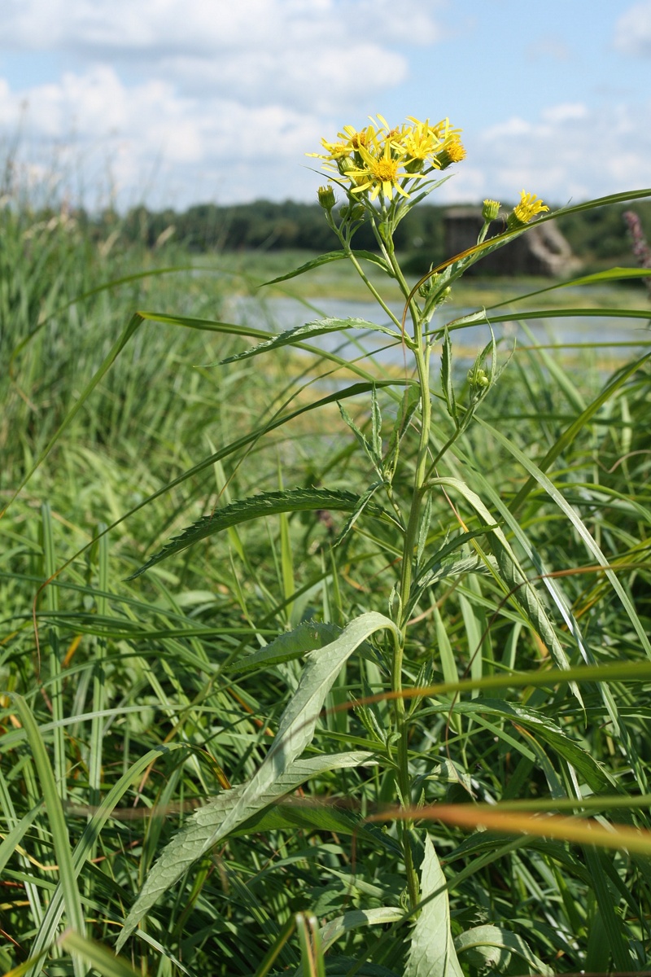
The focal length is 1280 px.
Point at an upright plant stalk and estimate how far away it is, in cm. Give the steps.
Position in the image: (385, 204)
Opposite edges: (402, 128), (414, 902)
Span in pixels = sqrt((414 - 402)^2 + (902 - 128)^2) = 774 px
Physical span: about 47.4 cm
Distance = focal length * physical span / span in pixels = 1280 * 47.4 / 774 = 78.4 cm
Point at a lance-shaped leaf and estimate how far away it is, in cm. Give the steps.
Position in the image: (269, 770)
Opposite edges: (117, 946), (386, 617)
Span in pixels = sqrt((386 - 117)^2 + (946 - 617)^2) = 425 px
Physical span: about 23.0 cm
Distance = focal length * physical span / span in pixels = 1280 * 23.0 / 425 = 69.3 cm
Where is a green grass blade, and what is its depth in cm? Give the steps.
Position in the image: (54, 820)
Opposite edges: (21, 697), (82, 972)
Span in pixels = sqrt((82 - 21)^2 + (972 - 697)^2) = 282 px
Physical span: about 15.2 cm
Distance = focal length * physical span / span in pixels = 1280 * 15.2 / 282 = 69.0 cm
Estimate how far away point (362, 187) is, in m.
0.767
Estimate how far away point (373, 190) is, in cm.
77.0
